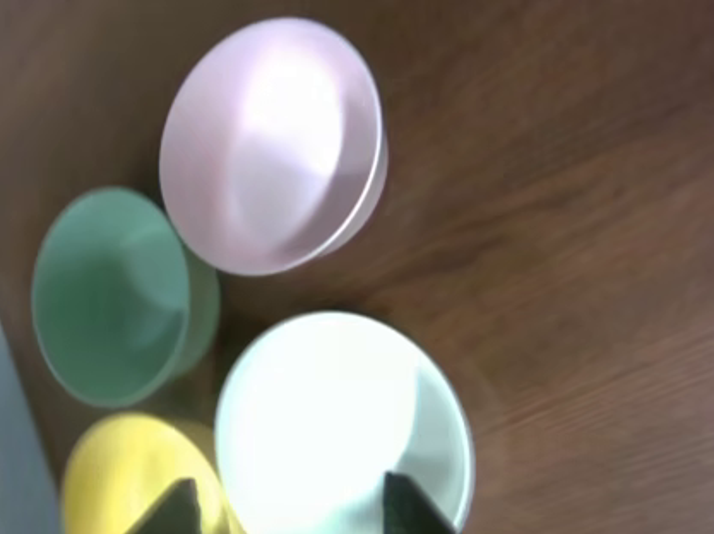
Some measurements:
[INFO] side shift to align with the yellow bowl at column 137, row 452 (inches): left: 3.1
[INFO] fingertip-to-green bowl at column 125, row 290 distance (inches): 11.2
[INFO] the yellow bowl at column 137, row 452 z distance from camera (inches): 12.1
